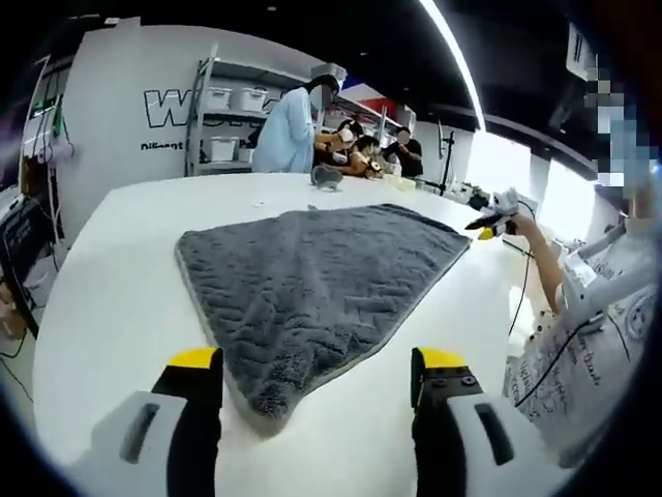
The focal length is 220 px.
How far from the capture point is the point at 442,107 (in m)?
3.99

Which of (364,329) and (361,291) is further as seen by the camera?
(361,291)

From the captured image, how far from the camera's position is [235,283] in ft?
0.72

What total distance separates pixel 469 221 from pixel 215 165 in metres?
2.15

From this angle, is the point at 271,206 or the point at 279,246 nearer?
the point at 279,246

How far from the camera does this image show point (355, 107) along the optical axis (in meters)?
3.09

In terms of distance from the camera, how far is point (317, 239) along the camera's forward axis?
36.6 cm

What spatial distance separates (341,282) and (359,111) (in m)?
4.04

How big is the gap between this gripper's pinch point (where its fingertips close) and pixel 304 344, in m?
0.03

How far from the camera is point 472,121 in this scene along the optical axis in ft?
13.24

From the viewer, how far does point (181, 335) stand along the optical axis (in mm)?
153

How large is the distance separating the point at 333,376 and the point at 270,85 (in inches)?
125.54

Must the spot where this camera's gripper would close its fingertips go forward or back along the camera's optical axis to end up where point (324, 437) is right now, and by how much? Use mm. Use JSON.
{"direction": "back", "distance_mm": 20}

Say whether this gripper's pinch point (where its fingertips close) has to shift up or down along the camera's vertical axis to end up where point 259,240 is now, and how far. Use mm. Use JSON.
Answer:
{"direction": "up", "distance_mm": 66}

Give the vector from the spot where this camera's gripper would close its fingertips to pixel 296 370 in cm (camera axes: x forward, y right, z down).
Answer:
(0.4, -1.6, 2.8)

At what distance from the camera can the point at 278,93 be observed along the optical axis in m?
2.44

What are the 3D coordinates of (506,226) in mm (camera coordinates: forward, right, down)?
(460, 519, -70)

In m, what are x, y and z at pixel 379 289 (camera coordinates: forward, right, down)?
(0.266, 0.068, 0.048)

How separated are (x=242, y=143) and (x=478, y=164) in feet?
17.82

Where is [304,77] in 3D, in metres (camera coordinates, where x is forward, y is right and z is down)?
(2.553, -0.312, -2.657)

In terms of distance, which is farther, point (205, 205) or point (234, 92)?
point (234, 92)

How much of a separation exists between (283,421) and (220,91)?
7.869 feet

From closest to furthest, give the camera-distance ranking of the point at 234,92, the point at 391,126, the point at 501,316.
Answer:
the point at 501,316 → the point at 234,92 → the point at 391,126

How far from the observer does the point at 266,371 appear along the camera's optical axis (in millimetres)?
126

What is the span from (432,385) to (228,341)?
0.485 feet

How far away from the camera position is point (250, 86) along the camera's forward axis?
2.06 m

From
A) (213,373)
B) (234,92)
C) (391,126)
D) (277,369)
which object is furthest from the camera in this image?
(391,126)
